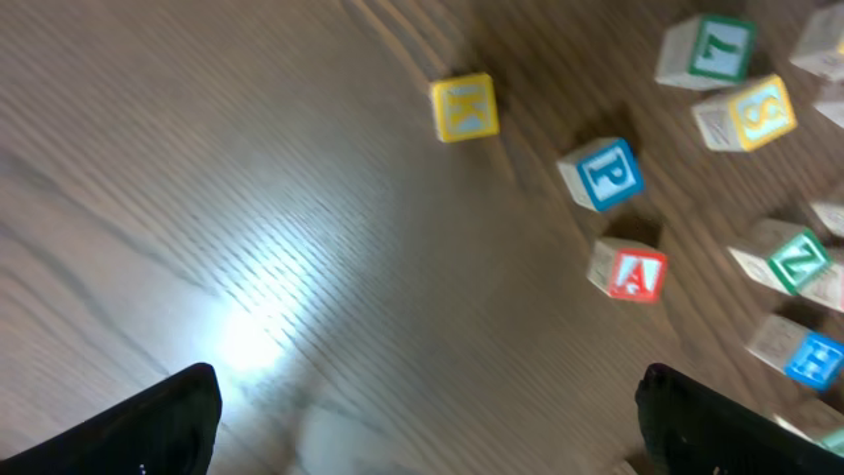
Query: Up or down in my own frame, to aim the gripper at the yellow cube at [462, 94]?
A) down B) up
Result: B
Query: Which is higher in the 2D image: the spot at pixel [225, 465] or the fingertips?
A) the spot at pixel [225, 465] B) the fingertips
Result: B
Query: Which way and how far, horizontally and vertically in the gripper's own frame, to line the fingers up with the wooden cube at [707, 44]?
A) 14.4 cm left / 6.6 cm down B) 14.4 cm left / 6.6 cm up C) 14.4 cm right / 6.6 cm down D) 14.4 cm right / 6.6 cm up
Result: D
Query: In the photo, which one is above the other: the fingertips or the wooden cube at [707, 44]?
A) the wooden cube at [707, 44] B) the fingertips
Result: A
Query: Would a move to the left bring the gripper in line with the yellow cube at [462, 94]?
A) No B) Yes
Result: A
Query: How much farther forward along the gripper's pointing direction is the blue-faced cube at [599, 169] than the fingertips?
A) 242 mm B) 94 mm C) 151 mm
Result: C
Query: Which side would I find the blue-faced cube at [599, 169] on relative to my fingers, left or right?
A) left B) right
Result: B
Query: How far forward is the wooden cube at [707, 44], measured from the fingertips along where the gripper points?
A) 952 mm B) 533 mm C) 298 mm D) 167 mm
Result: D
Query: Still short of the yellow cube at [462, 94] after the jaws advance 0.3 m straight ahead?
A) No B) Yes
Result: A
